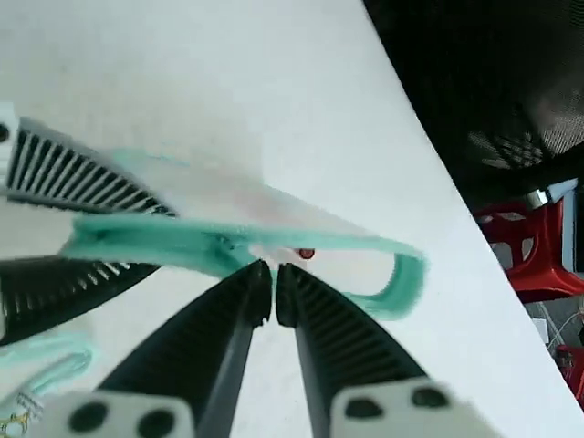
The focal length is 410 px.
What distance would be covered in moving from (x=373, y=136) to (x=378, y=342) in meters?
0.356

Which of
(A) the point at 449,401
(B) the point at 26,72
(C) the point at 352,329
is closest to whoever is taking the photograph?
(A) the point at 449,401

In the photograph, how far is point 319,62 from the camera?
0.416 meters

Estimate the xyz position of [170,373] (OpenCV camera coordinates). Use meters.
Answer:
(-0.027, 0.032, 0.085)

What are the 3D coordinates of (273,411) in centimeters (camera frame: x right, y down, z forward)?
(-2.1, 14.8, 31.8)

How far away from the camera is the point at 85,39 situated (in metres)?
0.307

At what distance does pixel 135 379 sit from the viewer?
3.20 inches

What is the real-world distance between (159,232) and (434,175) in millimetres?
373

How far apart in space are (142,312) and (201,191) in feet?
0.323

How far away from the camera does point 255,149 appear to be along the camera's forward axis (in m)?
0.358

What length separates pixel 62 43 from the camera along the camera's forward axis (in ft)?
0.978

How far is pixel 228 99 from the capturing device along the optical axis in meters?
0.356

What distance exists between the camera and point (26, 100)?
0.914ft

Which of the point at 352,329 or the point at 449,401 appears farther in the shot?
the point at 352,329

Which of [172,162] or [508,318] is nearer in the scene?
[172,162]

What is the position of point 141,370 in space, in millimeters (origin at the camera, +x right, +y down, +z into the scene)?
(-32, 31, 84)

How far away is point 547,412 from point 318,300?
491 mm

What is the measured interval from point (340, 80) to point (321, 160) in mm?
95

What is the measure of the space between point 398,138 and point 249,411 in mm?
307

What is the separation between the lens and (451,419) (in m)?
0.073

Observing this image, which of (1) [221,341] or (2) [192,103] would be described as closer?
(1) [221,341]

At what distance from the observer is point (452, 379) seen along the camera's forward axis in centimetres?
41.3

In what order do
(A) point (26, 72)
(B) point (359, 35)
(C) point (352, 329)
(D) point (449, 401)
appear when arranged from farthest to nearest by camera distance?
1. (B) point (359, 35)
2. (A) point (26, 72)
3. (C) point (352, 329)
4. (D) point (449, 401)
